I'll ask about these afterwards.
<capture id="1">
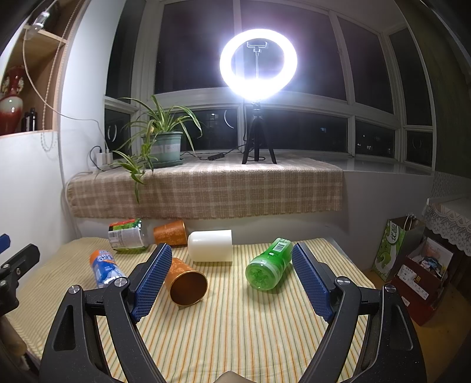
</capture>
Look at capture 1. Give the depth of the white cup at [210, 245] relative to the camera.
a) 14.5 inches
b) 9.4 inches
a
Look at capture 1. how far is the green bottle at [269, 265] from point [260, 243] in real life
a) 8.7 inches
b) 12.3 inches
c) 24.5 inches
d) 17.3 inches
a
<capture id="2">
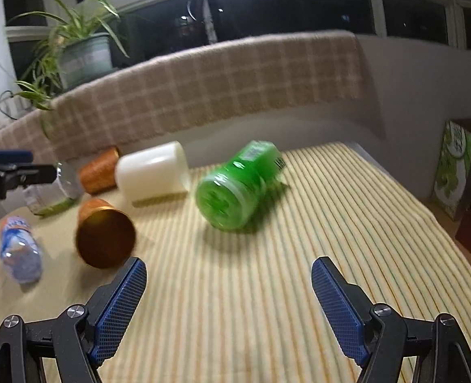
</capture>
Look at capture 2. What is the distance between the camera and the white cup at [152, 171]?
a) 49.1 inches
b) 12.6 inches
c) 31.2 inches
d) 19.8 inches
b
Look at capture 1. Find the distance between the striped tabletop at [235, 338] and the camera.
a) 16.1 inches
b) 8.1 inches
b
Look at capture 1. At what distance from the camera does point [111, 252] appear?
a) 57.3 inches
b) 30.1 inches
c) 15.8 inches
c
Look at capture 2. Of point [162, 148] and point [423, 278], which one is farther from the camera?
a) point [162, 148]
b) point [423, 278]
a
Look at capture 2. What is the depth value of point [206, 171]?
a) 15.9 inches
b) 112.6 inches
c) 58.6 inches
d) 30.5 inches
a
